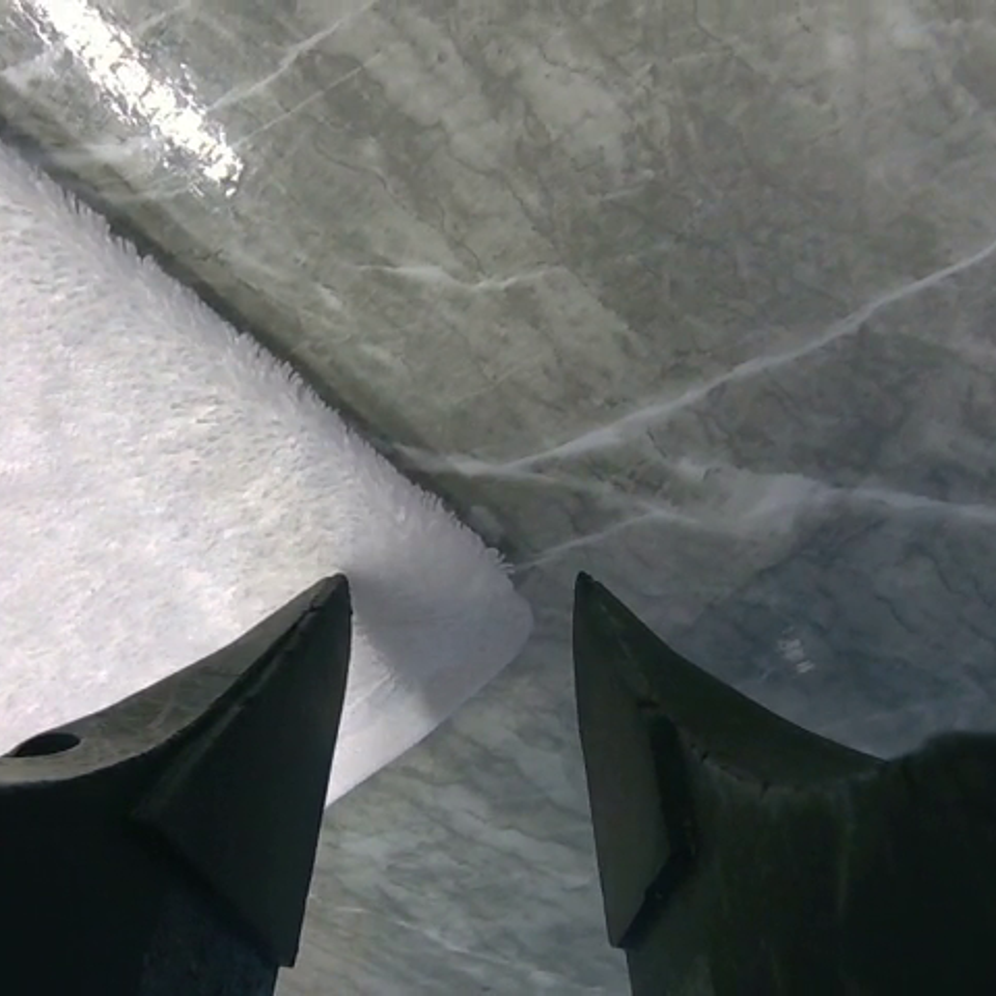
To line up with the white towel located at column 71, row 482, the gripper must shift left.
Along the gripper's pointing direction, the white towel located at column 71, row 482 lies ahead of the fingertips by 18mm.
